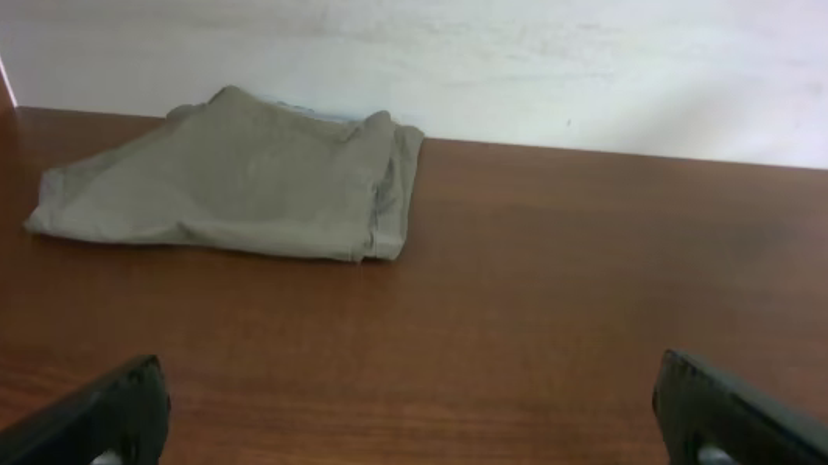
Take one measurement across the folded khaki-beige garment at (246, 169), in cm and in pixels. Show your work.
True size ~ 31.6 cm
Edges: (83, 158), (413, 182)
Size in pixels = sqrt((413 - 83)**2 + (182 - 158)**2) = 331 px
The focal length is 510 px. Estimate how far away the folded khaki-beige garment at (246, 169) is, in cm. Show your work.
Depth = focal length * true size / size in pixels = 510 * 31.6 / 331 = 48.7 cm
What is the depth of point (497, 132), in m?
0.629
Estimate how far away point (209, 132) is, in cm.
52.3
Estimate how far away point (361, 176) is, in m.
0.462
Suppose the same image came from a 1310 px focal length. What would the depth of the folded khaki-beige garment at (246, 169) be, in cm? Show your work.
Depth = focal length * true size / size in pixels = 1310 * 31.6 / 331 = 125.1 cm
